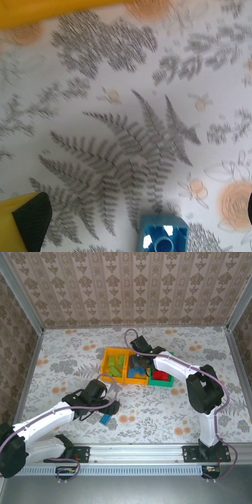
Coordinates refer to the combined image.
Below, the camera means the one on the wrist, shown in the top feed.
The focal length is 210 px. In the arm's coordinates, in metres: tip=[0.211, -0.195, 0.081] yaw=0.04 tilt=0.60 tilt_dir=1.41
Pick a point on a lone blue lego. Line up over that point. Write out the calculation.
Lone blue lego: at (163, 233)
Spot straight below the gripper: (136, 181)
Gap right in the image: about 0.016 m
Gap up in the image: about -0.033 m
Image right, in the arm's axes = (cos(yaw), sin(yaw)) = (cos(0.04), sin(0.04)) = (0.999, 0.040)
Image up, in the arm's axes = (-sin(yaw), cos(yaw)) = (-0.040, 0.999)
Move = gap right * image right + gap up * image up = 0.016 * (0.999, 0.040) + (-0.033) * (-0.040, 0.999) = (0.017, -0.032) m
New position = tip + move = (0.211, -0.195) + (0.017, -0.032) = (0.228, -0.227) m
Length of the move = sqrt(0.017^2 + (-0.032)^2) = 0.036 m
Lined up before moving (within 0.02 m)? 0.036 >= 0.02, so no
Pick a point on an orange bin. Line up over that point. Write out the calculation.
Orange bin: at (39, 10)
Spot straight below the gripper: (136, 181)
Gap right in the image: about -0.065 m
Gap up in the image: about 0.111 m
Image right, in the arm's axes = (cos(yaw), sin(yaw)) = (cos(0.04), sin(0.04)) = (0.999, 0.040)
Image up, in the arm's axes = (-sin(yaw), cos(yaw)) = (-0.040, 0.999)
Move = gap right * image right + gap up * image up = -0.065 * (0.999, 0.040) + 0.111 * (-0.040, 0.999) = (-0.069, 0.108) m
New position = tip + move = (0.211, -0.195) + (-0.069, 0.108) = (0.142, -0.087) m
Length of the move = sqrt((-0.069)^2 + 0.108^2) = 0.128 m
Lined up before moving (within 0.02 m)? 0.128 >= 0.02, so no
